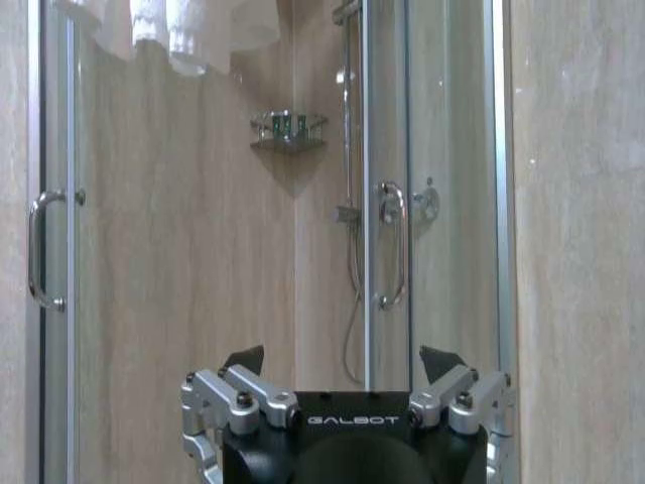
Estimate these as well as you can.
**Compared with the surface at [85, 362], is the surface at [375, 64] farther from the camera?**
Yes.

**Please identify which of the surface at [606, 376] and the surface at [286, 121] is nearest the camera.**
The surface at [606, 376].

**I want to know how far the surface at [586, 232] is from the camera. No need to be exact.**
67 cm.

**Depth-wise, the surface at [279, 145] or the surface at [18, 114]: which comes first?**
The surface at [18, 114].

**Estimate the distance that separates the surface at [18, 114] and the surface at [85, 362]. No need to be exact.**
52 cm.

